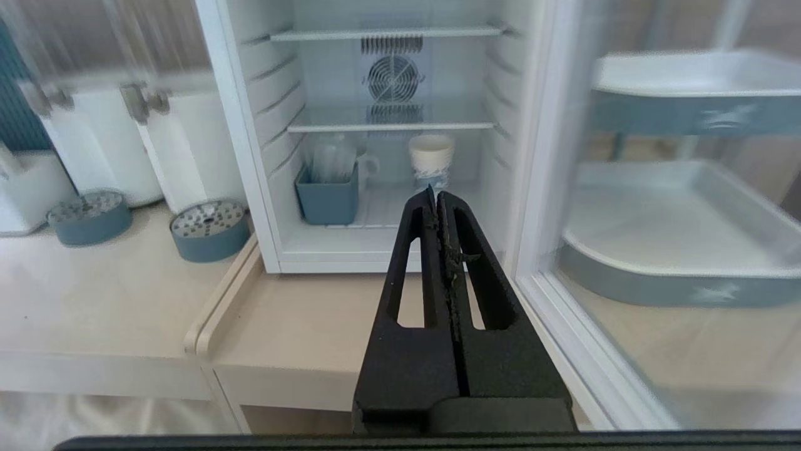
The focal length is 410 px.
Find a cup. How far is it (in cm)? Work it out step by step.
Position in the image: (429, 146)
Endpoints: (411, 161), (450, 162)
Size in pixels = sqrt((450 - 411)**2 + (162 - 161)**2) = 39 px
Physical size ~ 6.1 cm
Distance = focal length * physical size / size in pixels = 410 * 6.1 / 39 = 64.1 cm
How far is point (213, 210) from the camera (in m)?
0.699
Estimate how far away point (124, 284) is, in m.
0.616
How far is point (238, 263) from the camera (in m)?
0.605
